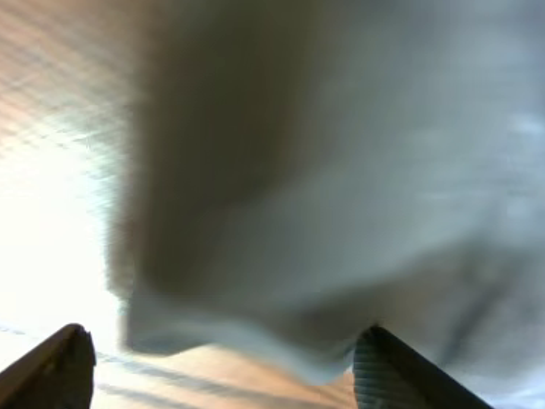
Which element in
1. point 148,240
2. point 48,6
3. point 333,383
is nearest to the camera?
point 48,6

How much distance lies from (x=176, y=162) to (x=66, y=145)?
2.2 cm

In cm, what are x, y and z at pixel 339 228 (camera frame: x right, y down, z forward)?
(1.4, 0.5, 10.4)

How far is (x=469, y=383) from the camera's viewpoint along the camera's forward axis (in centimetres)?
12.6

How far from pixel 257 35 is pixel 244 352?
7.4 centimetres

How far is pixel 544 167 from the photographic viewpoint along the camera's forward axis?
0.101m

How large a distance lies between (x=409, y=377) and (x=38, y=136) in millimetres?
79

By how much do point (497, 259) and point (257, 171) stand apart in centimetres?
5.7

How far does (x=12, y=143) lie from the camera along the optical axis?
0.090 metres

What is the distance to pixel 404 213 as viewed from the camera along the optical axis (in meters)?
0.104

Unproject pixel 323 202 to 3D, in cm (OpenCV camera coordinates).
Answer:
(1.0, -0.1, 10.1)

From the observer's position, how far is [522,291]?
0.376 ft

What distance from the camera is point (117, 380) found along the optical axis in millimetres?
119

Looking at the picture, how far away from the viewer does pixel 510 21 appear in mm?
88

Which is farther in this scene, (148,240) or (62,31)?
(148,240)

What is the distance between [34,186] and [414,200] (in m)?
0.079

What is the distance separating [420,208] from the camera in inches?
4.07

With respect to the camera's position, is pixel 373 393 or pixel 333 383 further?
pixel 333 383

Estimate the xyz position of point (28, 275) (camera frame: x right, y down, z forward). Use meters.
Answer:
(-0.056, 0.016, 0.104)

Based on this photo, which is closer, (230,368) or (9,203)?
(9,203)

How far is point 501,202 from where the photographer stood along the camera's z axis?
0.341 feet

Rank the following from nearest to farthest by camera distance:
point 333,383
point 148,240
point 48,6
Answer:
point 48,6, point 148,240, point 333,383

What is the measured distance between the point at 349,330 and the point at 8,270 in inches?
3.18
